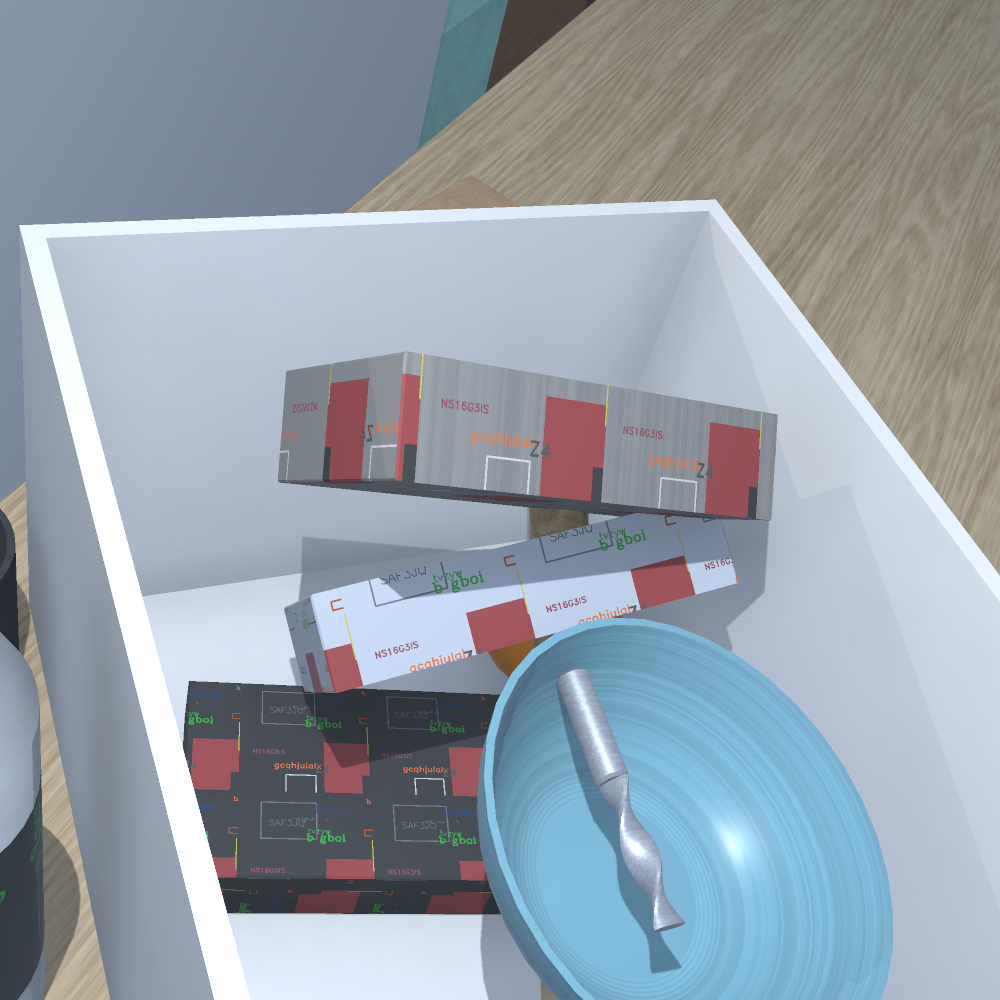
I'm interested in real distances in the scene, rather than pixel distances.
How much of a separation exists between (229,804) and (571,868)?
15.4 cm

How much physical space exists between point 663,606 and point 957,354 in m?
0.407

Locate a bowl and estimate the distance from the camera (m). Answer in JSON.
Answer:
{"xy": [712, 816], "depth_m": 0.531}

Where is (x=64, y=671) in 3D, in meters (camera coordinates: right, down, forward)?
(-0.172, 0.068, 0.541)

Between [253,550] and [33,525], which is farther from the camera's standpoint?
[253,550]

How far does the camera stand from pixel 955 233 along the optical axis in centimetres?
109.1

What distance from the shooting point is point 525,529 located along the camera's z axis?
2.431 feet

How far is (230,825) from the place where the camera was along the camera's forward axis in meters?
0.557

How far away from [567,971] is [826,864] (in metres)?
0.145

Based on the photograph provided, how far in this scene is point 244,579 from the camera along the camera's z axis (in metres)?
0.684

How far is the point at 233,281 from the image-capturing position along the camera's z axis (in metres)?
0.541

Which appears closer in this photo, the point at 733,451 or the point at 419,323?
the point at 733,451

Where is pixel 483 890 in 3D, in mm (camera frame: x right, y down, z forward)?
(-7, 164, 573)

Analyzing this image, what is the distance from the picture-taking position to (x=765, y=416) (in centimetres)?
53.2

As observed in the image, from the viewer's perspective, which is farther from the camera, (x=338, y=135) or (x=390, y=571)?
(x=338, y=135)

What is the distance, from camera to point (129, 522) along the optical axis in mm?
622

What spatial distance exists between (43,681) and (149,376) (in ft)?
0.526

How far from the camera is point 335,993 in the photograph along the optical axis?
0.552 m
